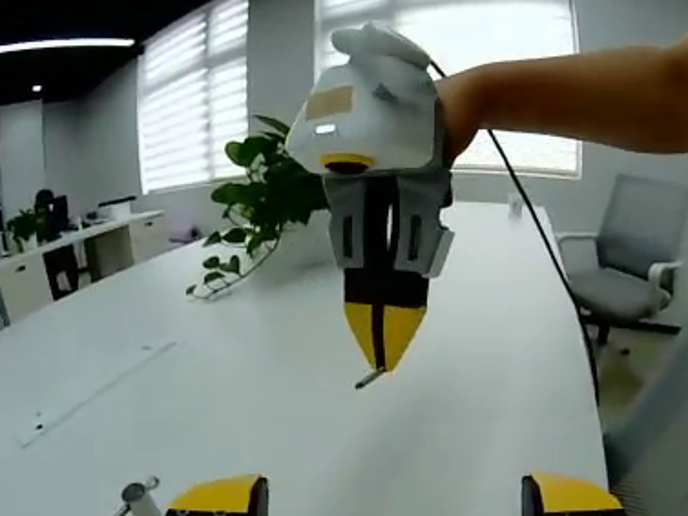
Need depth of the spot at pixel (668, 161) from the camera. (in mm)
Its depth is about 1563 millimetres.
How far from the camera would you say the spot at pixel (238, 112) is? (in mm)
Maybe 3035 millimetres.
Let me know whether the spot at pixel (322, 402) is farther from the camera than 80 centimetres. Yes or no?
No
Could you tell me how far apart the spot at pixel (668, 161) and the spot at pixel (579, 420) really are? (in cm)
216.9 centimetres
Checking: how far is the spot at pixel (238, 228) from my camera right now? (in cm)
It's about 78.3 centimetres away.
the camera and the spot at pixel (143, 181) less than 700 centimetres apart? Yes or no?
Yes
